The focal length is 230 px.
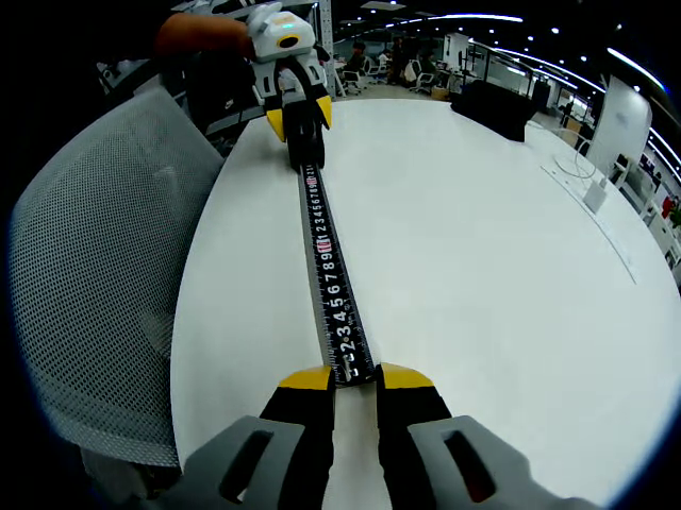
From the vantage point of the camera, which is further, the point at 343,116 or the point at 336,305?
the point at 343,116

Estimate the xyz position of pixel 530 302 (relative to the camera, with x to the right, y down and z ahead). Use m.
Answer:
(0.153, 0.035, 0.143)

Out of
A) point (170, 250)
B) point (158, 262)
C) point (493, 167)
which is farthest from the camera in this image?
point (493, 167)

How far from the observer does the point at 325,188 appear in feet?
0.737

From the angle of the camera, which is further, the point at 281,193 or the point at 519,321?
the point at 281,193

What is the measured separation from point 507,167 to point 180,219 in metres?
0.486

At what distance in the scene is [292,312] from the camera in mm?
152

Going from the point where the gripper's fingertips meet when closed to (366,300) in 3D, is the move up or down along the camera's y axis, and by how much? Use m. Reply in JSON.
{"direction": "up", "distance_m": 0.034}

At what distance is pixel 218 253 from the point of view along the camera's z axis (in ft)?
0.624

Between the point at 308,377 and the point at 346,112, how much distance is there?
538 mm

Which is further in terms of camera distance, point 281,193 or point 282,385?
point 281,193

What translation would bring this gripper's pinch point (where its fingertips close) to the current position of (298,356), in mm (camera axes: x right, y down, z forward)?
(-36, -1, 7)

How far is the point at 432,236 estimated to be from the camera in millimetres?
191

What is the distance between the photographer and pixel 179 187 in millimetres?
226

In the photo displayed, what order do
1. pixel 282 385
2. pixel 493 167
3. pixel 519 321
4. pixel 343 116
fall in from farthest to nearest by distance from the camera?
pixel 343 116 > pixel 493 167 > pixel 519 321 > pixel 282 385

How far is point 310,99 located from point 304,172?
0.359ft

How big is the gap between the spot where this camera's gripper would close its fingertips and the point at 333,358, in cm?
1.6

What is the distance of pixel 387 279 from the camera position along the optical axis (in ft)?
0.542

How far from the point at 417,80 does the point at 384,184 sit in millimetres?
5327

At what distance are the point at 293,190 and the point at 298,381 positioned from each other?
0.689ft

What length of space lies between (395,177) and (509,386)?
0.240m

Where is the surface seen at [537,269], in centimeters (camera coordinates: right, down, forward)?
(18.2, 0.8, 16.2)

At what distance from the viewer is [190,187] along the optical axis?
250 millimetres

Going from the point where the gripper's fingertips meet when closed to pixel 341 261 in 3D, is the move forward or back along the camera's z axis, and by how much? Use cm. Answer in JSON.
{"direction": "forward", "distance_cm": 3.8}

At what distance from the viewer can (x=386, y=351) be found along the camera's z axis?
0.436ft

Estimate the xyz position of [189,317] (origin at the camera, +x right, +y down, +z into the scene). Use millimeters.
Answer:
(-132, 47, 149)

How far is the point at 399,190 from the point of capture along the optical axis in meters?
0.235
